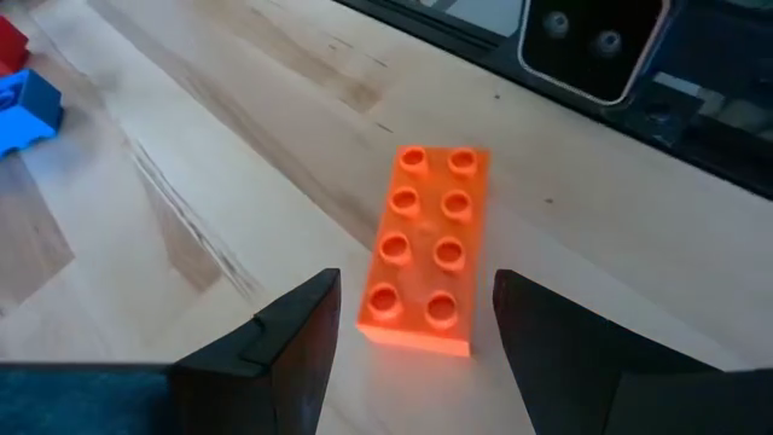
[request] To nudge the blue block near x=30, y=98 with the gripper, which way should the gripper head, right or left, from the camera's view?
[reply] left
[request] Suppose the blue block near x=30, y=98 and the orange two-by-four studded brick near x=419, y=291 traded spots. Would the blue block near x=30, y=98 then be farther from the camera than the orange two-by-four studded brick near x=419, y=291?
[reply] no
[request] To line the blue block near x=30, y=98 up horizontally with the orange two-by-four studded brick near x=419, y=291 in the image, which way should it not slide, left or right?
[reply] left
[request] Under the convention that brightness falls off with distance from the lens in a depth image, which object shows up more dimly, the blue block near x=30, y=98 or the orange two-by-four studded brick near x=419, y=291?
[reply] the blue block
